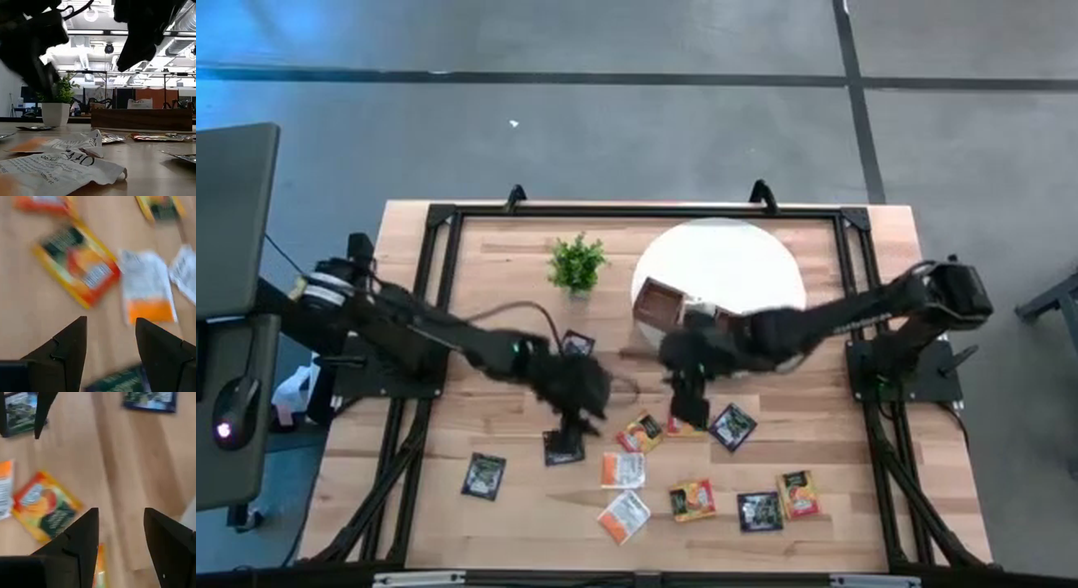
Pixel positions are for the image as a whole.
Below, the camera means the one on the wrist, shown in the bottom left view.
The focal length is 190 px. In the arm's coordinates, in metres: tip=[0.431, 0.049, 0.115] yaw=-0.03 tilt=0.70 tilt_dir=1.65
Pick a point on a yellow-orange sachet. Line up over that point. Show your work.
Yellow-orange sachet: at (44, 508)
Going straight down, the gripper lands at: (125, 533)
Offset right in the image ≈ -0.098 m
Offset up in the image ≈ 0.029 m
Image right, in the arm's axes = (cos(yaw), sin(yaw)) = (cos(-0.03), sin(-0.03)) = (1.000, -0.030)
Image up, in the arm's axes = (-sin(yaw), cos(yaw)) = (0.030, 1.000)
Move = offset right * image right + offset up * image up = -0.098 * (1.000, -0.030) + 0.029 * (0.030, 1.000) = (-0.097, 0.032) m
Target = tip + move = (0.431, 0.049) + (-0.097, 0.032) = (0.334, 0.081) m
Length of the move = sqrt((-0.097)^2 + 0.032^2) = 0.102 m
Already lined up (within 0.02 m)? 0.102 >= 0.02, so no
